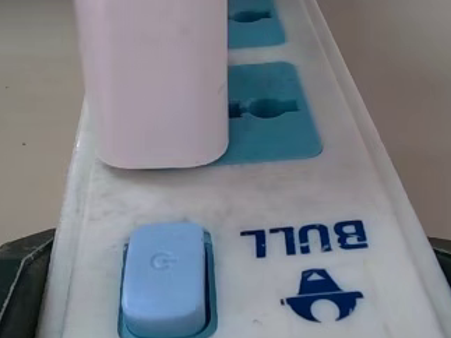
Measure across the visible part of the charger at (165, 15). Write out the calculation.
True size ≈ 2.1 cm
Opposite edges: (75, 16), (226, 15)
Apparent size = √((226 − 75)² + (16 − 15)²) = 151 px
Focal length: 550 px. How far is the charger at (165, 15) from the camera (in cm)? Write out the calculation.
Depth = focal length × true size / apparent size = 550 × 2.1 / 151 = 7.6 cm
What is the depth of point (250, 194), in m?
0.09
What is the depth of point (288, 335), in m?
0.07
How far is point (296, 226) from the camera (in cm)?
8.1
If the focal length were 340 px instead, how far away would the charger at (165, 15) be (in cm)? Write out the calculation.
Depth = focal length × true size / apparent size = 340 × 2.1 / 151 = 4.7 cm
